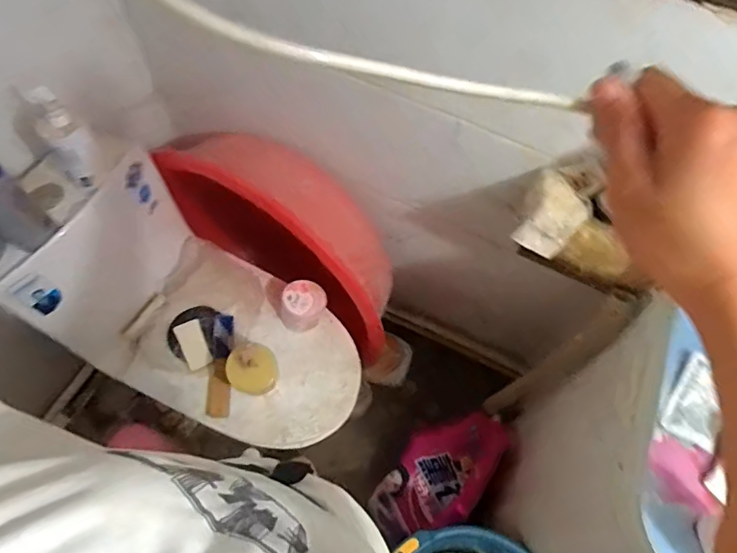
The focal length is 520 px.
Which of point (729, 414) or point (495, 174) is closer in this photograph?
point (729, 414)

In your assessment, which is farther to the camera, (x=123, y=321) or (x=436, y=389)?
(x=436, y=389)

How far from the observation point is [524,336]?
1479 mm

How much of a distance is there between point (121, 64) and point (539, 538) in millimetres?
1376

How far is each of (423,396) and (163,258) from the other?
85.4 cm

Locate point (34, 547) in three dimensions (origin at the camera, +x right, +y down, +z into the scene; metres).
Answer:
(-0.145, 0.118, 0.227)

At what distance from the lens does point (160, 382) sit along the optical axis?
1.10 metres

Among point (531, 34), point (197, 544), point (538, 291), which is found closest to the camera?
point (197, 544)

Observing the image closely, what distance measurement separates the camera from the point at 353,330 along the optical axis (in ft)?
4.15

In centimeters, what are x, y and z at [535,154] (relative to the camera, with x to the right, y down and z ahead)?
(30.3, -22.3, 93.9)

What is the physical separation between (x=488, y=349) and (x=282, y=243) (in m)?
0.69

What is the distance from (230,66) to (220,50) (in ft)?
0.13

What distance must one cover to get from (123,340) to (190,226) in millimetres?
286

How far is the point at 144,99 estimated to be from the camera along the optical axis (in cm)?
120.9

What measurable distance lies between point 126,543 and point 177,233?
3.211 ft

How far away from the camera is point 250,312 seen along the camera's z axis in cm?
115.3

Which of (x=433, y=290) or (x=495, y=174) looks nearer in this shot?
(x=495, y=174)

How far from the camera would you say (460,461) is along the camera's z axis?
133.6cm

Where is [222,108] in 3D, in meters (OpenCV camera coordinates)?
(-0.351, -0.403, 1.237)

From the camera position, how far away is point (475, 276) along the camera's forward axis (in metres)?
1.48

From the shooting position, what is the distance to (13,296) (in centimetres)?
87.1

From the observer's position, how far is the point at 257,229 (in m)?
1.22

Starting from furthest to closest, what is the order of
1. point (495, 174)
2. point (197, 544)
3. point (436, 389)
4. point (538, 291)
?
1. point (436, 389)
2. point (538, 291)
3. point (495, 174)
4. point (197, 544)
